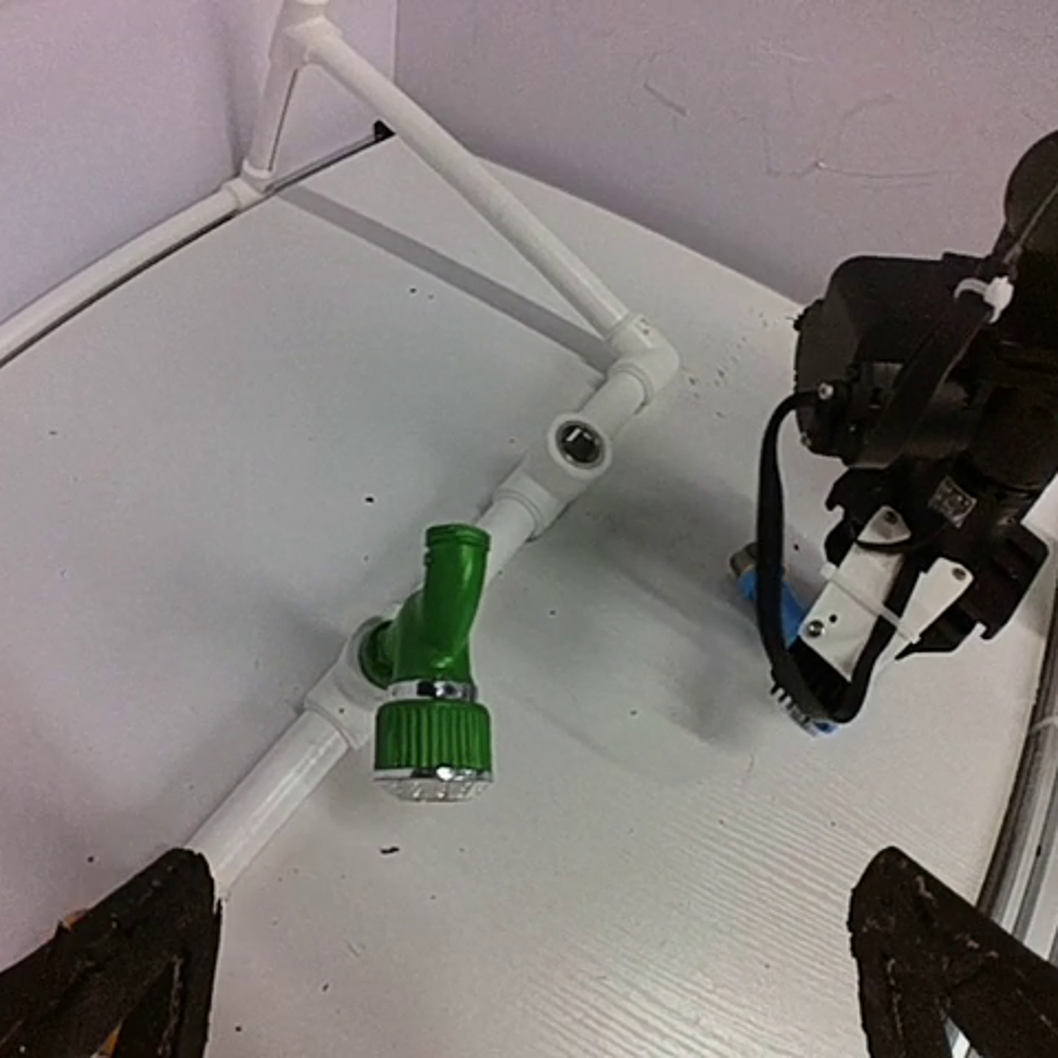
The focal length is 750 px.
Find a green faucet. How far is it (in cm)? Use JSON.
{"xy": [435, 726], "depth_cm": 22.2}
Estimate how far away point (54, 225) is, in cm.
46.7
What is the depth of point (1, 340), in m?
0.452
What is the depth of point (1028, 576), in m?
0.282
